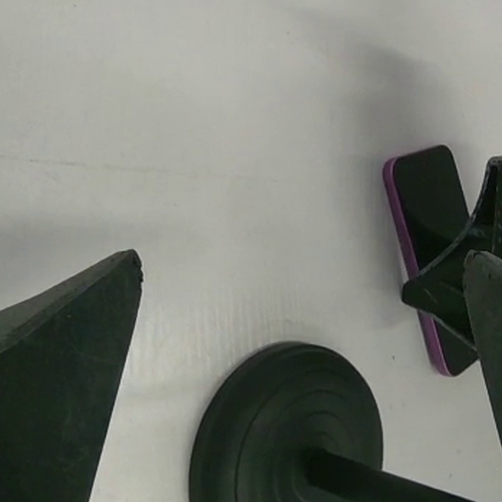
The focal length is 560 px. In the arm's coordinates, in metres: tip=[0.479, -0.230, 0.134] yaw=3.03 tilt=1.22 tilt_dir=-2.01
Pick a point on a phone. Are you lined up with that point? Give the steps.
Phone: at (423, 187)
Where the gripper would land if lowered vertically: (119, 285)
Gap right in the picture ≈ 0.194 m
Gap up in the picture ≈ 0.069 m
Picture right, in the arm's axes = (cos(yaw), sin(yaw)) = (cos(3.03), sin(3.03)) = (-0.994, 0.111)
Picture up, in the arm's axes = (-sin(yaw), cos(yaw)) = (-0.111, -0.994)
Move = gap right × picture right + gap up × picture up = 0.194 × (-0.994, 0.111) + 0.069 × (-0.111, -0.994) = (-0.200, -0.047) m
Target = tip + move = (0.479, -0.230) + (-0.200, -0.047) = (0.279, -0.277) m
Length of the move = √((-0.200)² + (-0.047)²) = 0.205 m
Lined up (within 0.02 m)? 0.205 ≥ 0.02, so no
